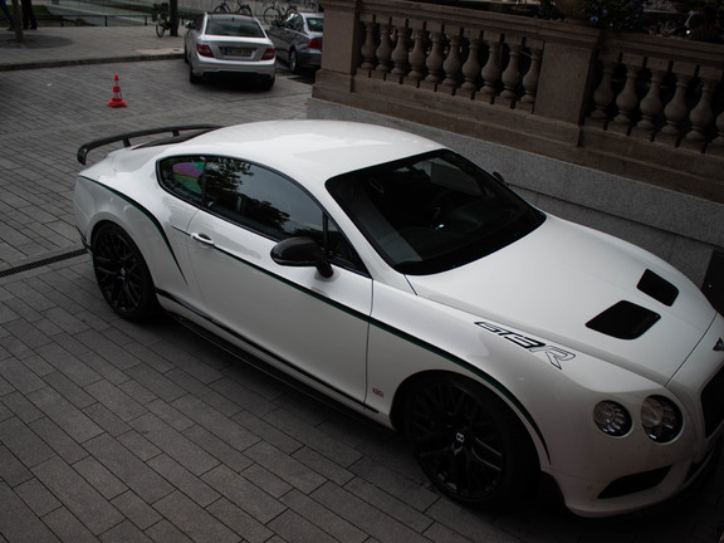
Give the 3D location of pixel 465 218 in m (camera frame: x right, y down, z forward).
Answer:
(0.66, -0.34, 4.43)

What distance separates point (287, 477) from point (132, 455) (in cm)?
93

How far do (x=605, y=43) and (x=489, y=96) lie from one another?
54.0 inches

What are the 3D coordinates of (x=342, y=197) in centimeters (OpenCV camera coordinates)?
(-11, -43, 412)

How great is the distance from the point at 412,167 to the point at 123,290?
98.7 inches

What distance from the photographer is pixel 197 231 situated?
15.3 feet

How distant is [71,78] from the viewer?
571 inches

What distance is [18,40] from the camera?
17469 mm

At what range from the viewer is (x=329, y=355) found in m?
4.09

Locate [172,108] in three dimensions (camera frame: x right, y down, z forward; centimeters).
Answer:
(-339, -291, 1255)

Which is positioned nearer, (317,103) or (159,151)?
(159,151)

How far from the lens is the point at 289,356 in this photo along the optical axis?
434cm

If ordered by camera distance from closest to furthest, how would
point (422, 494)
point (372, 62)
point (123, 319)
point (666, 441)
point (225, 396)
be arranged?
point (666, 441) → point (422, 494) → point (225, 396) → point (123, 319) → point (372, 62)

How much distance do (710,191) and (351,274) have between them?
390 centimetres

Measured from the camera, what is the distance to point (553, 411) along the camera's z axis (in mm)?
3262

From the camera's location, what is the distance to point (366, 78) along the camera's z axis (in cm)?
867

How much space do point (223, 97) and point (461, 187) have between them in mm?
10143

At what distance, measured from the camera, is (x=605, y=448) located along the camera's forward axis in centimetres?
323

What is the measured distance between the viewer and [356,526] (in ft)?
12.0

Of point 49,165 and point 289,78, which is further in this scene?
point 289,78

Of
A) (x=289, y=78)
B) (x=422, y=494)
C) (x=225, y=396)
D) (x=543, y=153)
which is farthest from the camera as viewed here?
(x=289, y=78)

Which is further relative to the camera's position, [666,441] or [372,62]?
[372,62]

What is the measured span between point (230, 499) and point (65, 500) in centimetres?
87
